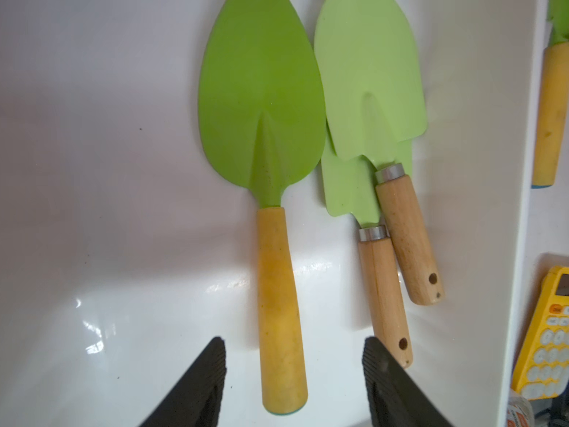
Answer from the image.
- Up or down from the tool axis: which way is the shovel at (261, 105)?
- up
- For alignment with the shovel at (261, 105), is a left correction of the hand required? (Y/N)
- Y
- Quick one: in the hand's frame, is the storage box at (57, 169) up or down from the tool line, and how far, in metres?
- up by 0.054 m
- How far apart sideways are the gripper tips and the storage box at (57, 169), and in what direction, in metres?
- left by 0.114 m
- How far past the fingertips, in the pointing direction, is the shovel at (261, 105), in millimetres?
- 85 mm
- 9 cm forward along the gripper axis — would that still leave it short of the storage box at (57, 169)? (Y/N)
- N
